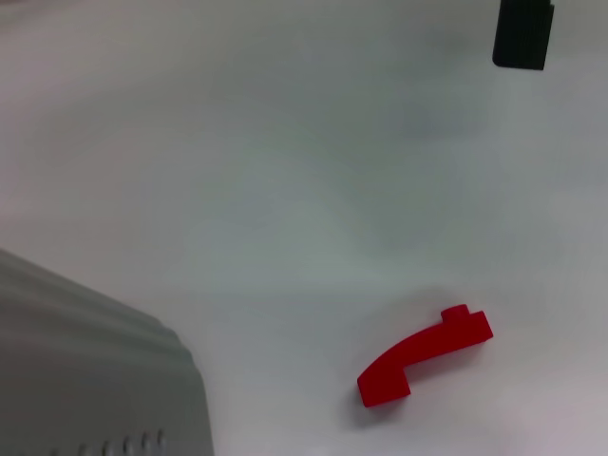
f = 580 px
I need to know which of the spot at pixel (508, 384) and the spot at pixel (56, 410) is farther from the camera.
the spot at pixel (508, 384)
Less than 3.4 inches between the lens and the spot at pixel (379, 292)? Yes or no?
no
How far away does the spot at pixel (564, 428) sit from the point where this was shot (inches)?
approximately 7.5 inches
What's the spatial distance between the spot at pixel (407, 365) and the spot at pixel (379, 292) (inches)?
approximately 1.1 inches
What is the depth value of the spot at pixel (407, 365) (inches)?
approximately 7.7 inches
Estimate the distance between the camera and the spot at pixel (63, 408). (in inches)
approximately 4.2 inches
